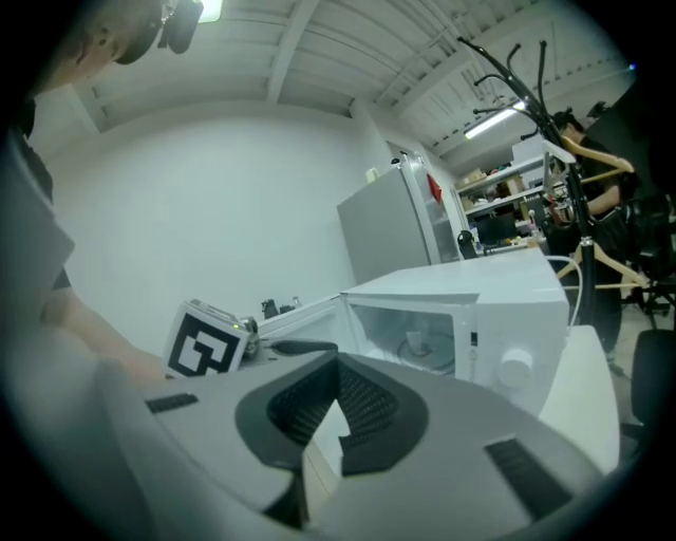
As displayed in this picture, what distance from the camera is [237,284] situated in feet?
2.578

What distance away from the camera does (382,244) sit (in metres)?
0.830

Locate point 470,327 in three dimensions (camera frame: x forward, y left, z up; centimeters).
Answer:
(16.5, -17.1, -7.2)

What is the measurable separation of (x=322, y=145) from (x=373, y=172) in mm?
750

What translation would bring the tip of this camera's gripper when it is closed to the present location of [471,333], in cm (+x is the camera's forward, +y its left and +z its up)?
(5.8, -18.1, -2.8)

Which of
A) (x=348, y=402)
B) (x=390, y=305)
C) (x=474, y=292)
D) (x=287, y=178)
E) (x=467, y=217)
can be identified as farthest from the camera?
(x=467, y=217)

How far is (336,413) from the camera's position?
0.274m

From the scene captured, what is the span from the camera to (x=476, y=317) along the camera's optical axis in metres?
0.143

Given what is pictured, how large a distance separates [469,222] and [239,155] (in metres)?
3.335

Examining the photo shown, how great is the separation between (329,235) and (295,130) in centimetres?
98.8

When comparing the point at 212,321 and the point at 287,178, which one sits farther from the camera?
the point at 287,178

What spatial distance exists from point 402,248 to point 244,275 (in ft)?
2.788

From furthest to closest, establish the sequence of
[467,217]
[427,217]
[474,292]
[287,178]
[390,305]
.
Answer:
[467,217] > [287,178] > [427,217] > [390,305] > [474,292]

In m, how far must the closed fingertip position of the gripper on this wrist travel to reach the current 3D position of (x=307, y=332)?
0.281

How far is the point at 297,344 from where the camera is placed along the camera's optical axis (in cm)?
20.4

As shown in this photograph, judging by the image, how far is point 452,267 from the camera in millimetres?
329

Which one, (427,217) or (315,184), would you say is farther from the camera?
(315,184)

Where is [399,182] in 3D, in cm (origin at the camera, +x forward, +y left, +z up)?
(66.3, -29.0, 41.6)

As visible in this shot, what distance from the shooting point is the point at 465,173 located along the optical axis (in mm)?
2709

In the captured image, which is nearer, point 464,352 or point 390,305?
point 464,352

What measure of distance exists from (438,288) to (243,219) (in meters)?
0.999

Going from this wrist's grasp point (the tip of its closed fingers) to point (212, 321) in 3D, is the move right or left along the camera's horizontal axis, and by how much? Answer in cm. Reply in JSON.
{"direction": "left", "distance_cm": 9.2}

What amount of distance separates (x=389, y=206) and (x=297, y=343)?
0.751 metres

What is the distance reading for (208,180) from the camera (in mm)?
750

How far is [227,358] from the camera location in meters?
0.104

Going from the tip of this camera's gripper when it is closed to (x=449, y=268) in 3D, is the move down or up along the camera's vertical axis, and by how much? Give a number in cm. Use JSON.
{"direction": "up", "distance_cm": 5.8}

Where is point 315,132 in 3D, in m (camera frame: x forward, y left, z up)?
(1.158, 0.202, 1.241)
